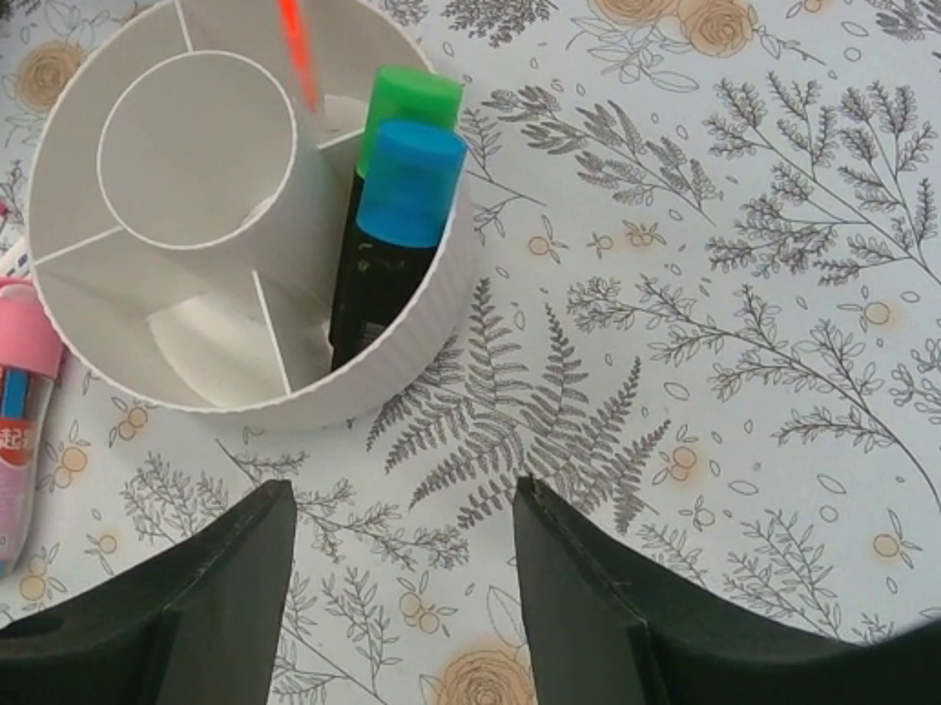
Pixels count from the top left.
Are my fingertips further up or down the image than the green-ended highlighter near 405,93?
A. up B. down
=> B
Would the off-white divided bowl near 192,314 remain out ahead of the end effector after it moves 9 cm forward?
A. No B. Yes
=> B
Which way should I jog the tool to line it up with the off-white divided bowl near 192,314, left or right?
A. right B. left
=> B
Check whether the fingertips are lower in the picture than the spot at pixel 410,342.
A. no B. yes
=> B
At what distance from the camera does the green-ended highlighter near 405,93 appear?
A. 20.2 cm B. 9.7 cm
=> A
